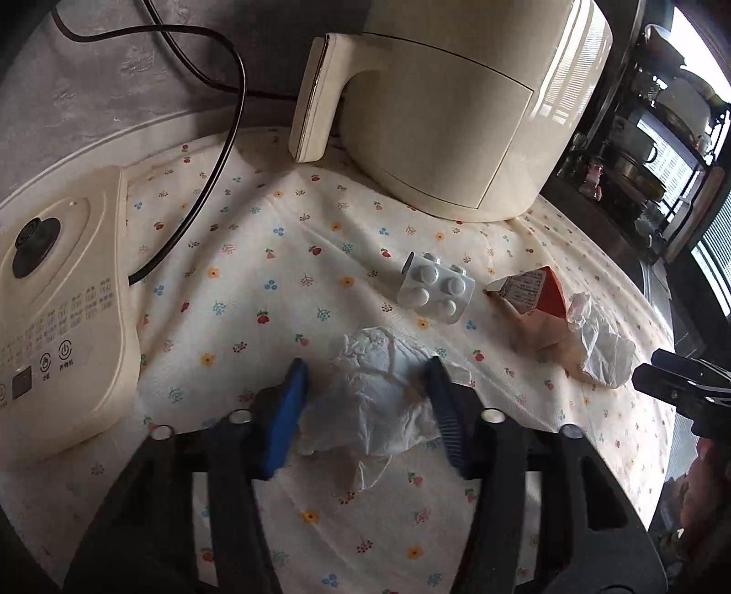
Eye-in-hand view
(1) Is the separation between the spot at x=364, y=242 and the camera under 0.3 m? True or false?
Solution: True.
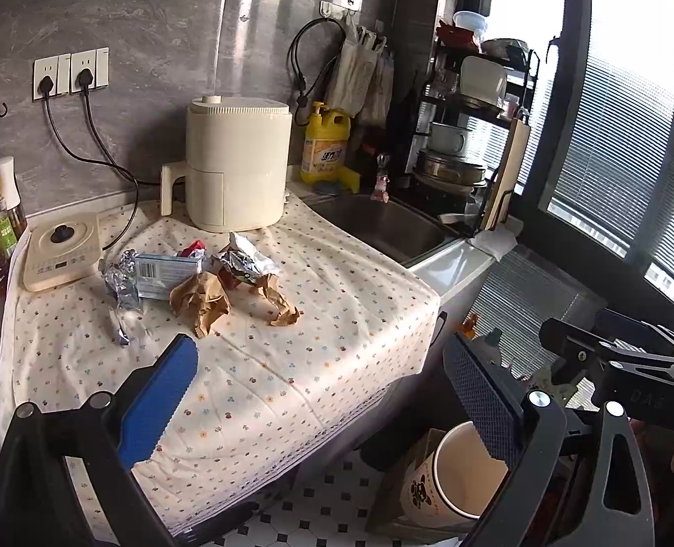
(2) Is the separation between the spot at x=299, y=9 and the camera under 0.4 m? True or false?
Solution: False.
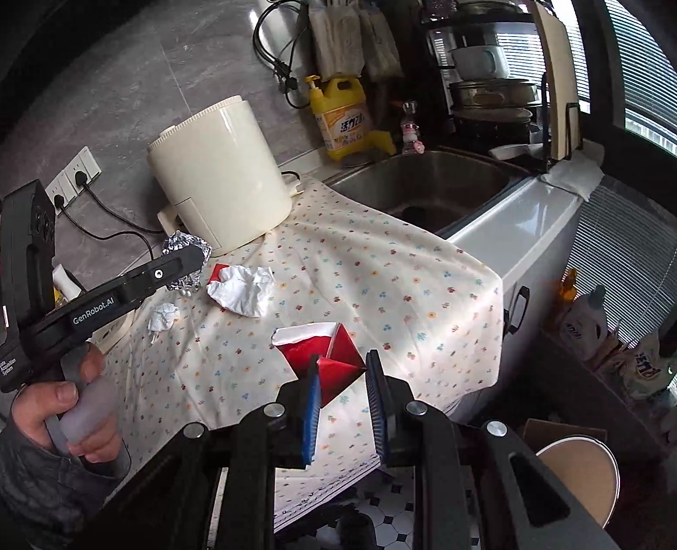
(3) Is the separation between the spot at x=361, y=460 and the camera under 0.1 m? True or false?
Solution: False.
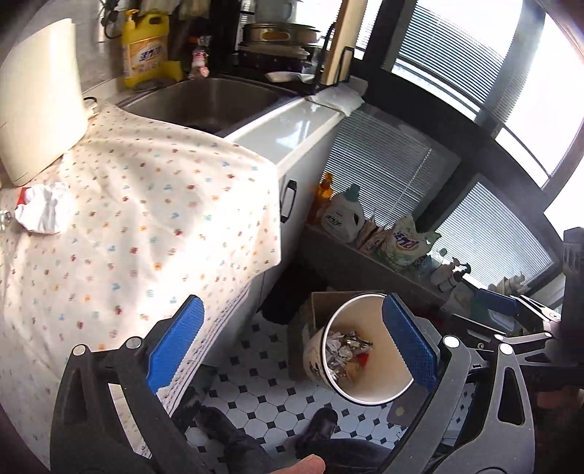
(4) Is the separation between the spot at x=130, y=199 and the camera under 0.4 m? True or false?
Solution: True.
